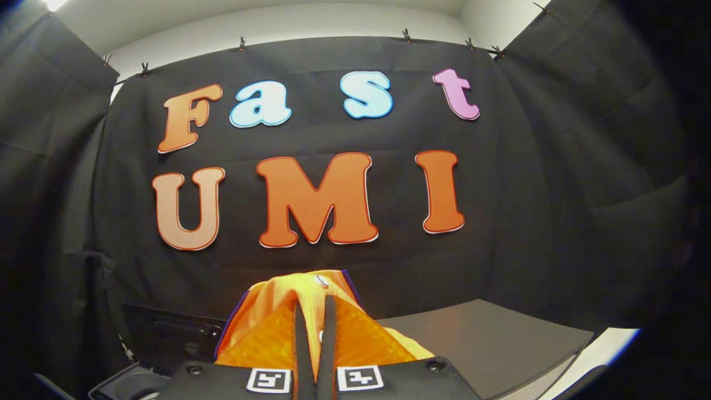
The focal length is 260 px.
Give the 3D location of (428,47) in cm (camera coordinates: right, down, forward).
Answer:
(39.9, -85.6, 103.1)

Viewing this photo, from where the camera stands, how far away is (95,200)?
0.617 m

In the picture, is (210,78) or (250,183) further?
(210,78)

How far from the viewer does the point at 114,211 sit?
0.692 meters

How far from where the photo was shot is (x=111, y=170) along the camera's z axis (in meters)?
0.705

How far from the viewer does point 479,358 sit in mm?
239

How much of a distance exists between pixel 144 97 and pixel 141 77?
22.1cm

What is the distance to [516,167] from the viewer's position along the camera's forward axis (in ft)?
3.004

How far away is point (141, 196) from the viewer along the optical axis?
76.1 cm

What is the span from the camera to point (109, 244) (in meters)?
0.640

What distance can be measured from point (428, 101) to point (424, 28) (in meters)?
1.297

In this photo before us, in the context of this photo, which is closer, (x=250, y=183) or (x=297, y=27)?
(x=250, y=183)

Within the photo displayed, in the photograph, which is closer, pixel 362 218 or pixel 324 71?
pixel 362 218

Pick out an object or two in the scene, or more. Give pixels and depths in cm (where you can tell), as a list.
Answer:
- washing machine (151, 365)
- orange garment (276, 326): 9.8 cm

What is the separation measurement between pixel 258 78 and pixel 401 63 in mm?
628

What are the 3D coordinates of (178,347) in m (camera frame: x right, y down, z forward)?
(-0.383, 0.400, 0.386)

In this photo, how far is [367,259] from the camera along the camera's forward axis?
0.806 meters

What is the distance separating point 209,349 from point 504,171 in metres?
1.161
